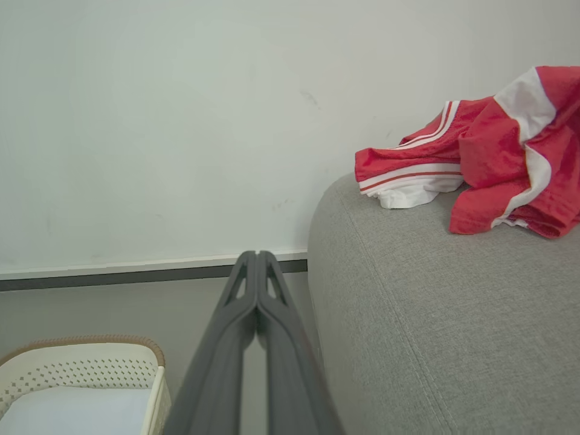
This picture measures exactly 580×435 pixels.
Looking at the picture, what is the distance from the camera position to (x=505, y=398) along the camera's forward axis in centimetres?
19.1

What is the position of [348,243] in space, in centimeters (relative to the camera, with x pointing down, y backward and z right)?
(3.2, -37.6, 7.2)

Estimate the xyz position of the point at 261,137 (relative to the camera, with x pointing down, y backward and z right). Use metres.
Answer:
(-0.159, -0.601, -0.058)

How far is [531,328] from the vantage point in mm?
222

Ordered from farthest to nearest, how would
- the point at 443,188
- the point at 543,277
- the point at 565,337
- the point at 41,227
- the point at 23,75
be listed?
the point at 41,227 → the point at 23,75 → the point at 443,188 → the point at 543,277 → the point at 565,337

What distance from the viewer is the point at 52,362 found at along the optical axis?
17.28 inches

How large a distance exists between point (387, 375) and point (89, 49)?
0.652 m

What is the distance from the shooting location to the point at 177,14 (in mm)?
486

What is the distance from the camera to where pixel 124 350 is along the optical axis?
1.462 ft

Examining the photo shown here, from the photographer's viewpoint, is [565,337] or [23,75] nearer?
[565,337]

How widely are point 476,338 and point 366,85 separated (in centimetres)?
47.7

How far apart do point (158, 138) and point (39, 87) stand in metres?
0.229

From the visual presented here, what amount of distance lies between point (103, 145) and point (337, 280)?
53.4cm

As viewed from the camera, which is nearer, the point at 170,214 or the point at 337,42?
the point at 337,42

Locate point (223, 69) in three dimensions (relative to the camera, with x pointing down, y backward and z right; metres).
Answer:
(-0.262, -0.534, -0.120)

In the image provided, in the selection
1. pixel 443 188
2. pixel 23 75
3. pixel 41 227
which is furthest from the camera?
pixel 41 227

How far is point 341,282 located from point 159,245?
52.6 centimetres

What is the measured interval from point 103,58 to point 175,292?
0.525 m

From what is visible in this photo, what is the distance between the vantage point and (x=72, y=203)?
63.2 cm

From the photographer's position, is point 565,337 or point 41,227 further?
point 41,227

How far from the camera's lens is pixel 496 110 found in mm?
300

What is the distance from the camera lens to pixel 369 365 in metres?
0.264

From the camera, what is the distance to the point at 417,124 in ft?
2.014
